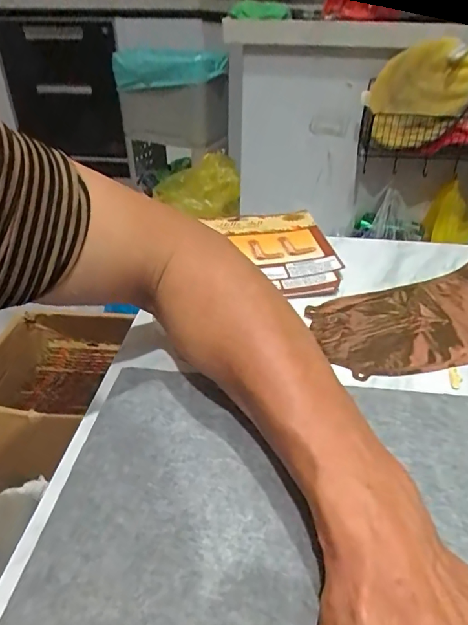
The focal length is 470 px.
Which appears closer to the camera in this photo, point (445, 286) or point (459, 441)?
point (459, 441)

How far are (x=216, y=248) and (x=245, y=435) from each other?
134mm

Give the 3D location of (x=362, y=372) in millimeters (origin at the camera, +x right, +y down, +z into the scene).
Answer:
(108, 50, 391)

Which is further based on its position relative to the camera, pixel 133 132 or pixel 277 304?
pixel 133 132

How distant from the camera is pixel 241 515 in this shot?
277mm

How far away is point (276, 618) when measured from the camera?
23.4cm

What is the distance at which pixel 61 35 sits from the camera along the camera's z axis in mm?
2000

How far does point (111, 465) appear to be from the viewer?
30.9 centimetres

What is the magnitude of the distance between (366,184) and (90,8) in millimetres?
1486

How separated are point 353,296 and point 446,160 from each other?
66.4cm

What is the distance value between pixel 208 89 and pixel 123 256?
97.0 centimetres

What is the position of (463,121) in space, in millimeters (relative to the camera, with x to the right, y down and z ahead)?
(395, -328, 800)

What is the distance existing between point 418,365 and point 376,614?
0.24 meters

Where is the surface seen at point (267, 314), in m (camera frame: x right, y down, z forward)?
(0.022, 0.001, 0.303)

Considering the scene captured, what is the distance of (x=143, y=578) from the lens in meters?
0.25

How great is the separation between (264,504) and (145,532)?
71 millimetres

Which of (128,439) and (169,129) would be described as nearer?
(128,439)

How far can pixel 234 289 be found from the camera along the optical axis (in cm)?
31.4

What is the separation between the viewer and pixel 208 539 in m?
0.27

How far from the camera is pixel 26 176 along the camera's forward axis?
10.23 inches

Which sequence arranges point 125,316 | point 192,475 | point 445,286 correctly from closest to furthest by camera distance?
1. point 192,475
2. point 445,286
3. point 125,316

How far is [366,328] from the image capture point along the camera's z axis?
17.13 inches

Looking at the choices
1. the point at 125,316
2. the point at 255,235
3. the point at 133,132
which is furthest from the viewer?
the point at 133,132
